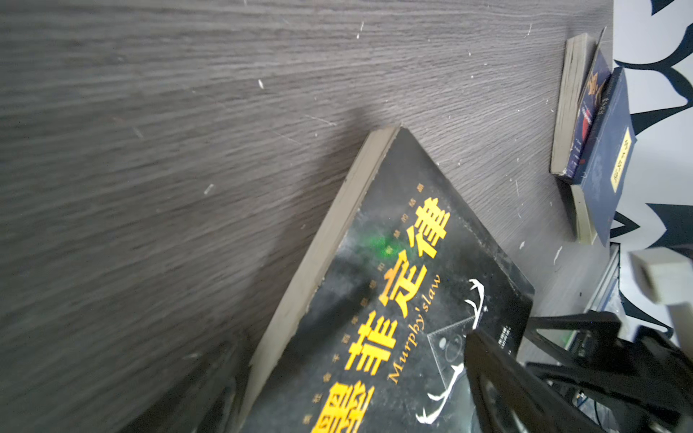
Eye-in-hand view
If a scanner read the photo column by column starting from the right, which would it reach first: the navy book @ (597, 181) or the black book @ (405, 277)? the navy book
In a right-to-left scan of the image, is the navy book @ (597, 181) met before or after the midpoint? before
